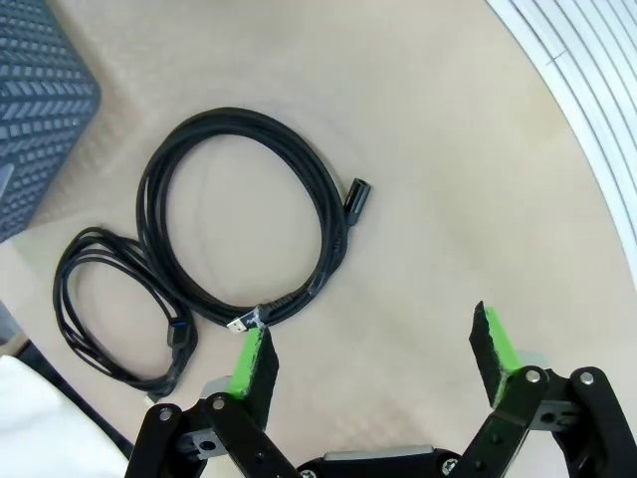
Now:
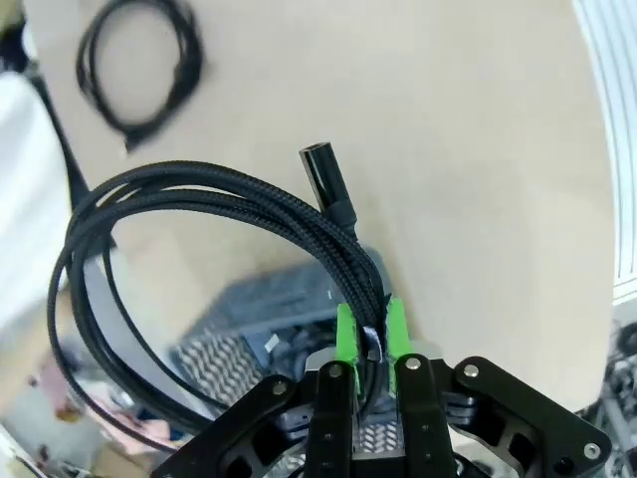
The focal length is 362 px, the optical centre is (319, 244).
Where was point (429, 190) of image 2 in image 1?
[455, 389]
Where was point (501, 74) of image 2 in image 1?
[505, 257]
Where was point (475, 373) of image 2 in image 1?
on the gripper
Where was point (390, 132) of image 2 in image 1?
[402, 358]
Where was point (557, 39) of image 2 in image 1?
[560, 182]
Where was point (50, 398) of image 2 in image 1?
out of view
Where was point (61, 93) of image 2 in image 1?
[57, 360]
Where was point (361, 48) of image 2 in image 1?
[345, 289]
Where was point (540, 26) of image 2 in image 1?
[539, 177]
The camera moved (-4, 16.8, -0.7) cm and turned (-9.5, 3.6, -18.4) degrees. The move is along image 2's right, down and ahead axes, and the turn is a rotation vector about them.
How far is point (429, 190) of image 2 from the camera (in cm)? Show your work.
Match in image 1: (455, 389)
Lens distortion: too large to triangulate
Depth ≈ 34.2 cm
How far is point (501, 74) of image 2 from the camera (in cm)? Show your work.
Match in image 1: (505, 257)
Lens distortion: too large to triangulate
Depth ≈ 28.0 cm
